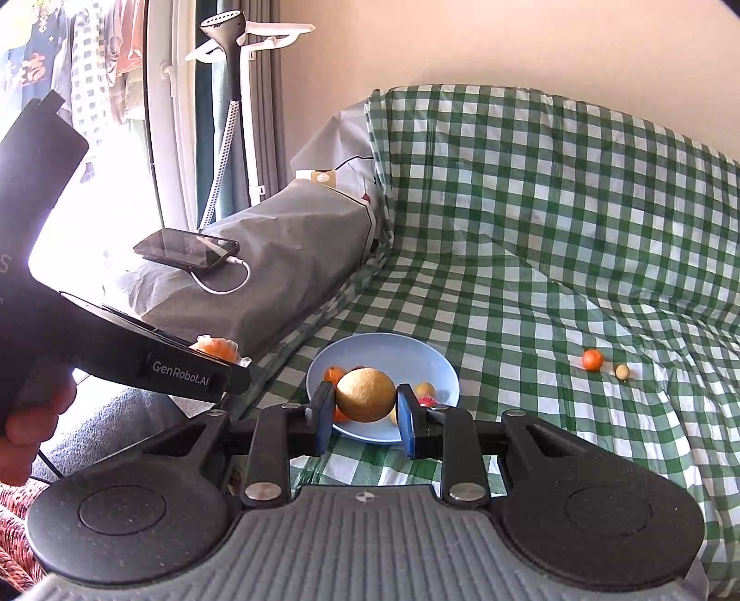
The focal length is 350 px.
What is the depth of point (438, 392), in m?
0.440
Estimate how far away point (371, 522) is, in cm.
5.0
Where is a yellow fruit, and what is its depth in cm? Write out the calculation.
Pixel: (366, 394)
Endpoints: (365, 368), (365, 422)
Apparent span = 422 - 368 = 54 px
Real span ≈ 2.2 cm
Depth = focal length × real span / apparent span = 350 × 2.2 / 54 = 14.3 cm
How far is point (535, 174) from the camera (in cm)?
65.3
